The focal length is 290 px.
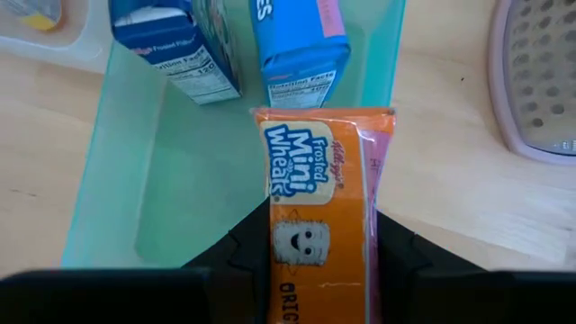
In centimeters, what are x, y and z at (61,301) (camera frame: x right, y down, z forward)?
(-2.7, 1.7, 3.5)

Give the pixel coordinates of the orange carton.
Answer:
(317, 207)

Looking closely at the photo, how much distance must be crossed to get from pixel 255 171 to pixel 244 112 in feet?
0.168

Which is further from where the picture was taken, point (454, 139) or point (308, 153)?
point (454, 139)

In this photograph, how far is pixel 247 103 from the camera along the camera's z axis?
0.828ft

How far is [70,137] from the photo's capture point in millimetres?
254

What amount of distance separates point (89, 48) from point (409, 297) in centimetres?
31.1

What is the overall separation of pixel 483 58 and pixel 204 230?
28.1cm

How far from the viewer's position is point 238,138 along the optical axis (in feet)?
0.822

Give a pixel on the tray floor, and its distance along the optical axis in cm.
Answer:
(171,180), 24.9 cm

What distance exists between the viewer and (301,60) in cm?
12.9

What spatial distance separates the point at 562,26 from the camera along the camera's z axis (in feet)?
0.639

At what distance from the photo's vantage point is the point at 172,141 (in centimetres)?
25.1

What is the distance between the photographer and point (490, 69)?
0.244 m

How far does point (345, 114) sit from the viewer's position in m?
0.079

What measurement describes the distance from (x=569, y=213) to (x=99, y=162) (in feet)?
1.305

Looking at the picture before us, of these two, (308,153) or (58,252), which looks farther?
(58,252)

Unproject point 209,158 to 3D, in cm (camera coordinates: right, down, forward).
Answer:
(-6.6, -0.1, 25.0)

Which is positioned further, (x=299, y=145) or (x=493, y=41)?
(x=493, y=41)
